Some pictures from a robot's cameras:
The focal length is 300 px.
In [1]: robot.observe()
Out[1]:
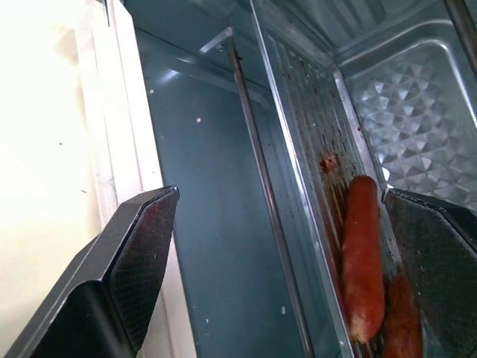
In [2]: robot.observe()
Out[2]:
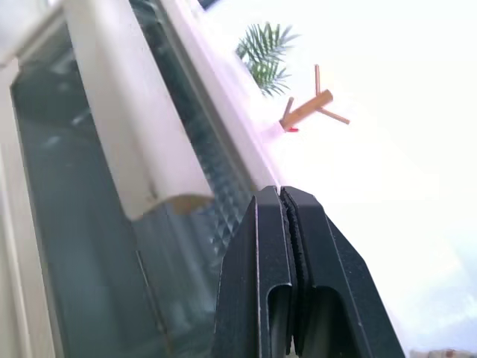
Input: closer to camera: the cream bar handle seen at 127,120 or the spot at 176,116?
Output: The cream bar handle seen at 127,120
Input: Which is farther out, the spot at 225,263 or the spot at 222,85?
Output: The spot at 222,85
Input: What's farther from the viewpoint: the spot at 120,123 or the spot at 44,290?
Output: The spot at 44,290
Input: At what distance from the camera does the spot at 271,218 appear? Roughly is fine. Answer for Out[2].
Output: ~0.07 m
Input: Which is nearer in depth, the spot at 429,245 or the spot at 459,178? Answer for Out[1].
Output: The spot at 429,245
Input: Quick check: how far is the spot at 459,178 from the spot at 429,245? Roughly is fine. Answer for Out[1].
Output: ~0.23 m
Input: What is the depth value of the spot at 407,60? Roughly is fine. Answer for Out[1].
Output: ~0.27 m
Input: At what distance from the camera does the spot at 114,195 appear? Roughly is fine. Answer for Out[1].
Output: ~0.11 m
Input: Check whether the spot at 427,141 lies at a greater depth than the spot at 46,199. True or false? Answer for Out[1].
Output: True
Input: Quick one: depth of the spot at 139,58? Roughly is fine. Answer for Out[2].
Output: ~0.12 m
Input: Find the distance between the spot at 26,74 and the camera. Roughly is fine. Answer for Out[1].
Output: ~0.14 m
